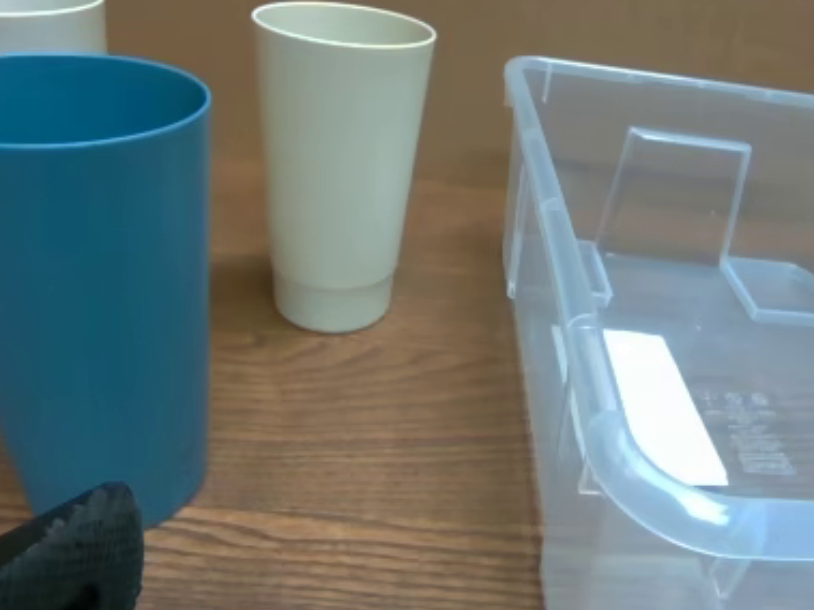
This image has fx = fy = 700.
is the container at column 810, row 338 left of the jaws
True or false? false
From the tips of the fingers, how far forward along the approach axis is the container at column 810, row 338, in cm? 32.5 cm
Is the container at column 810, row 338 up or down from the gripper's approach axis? down
